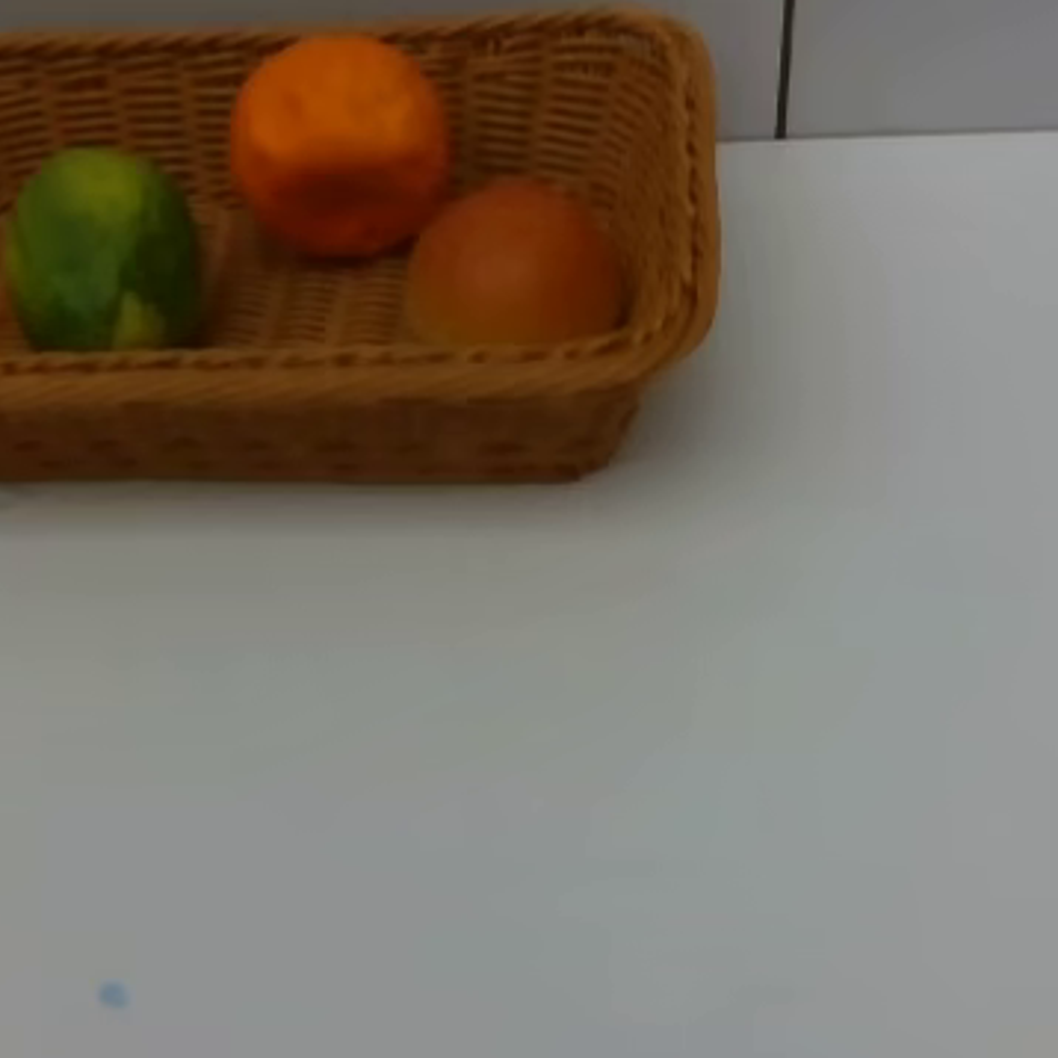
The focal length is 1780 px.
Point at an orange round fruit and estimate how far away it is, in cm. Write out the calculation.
Position in the image: (338, 134)
Endpoints: (339, 36), (339, 255)
Span in the image = 255 - 36 = 219 px
True span ≈ 7.0 cm
Distance from the camera = focal length × true span / span in the image = 1780 × 7.0 / 219 = 56.9 cm
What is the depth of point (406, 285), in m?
0.56
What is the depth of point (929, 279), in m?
0.59
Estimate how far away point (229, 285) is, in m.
0.61
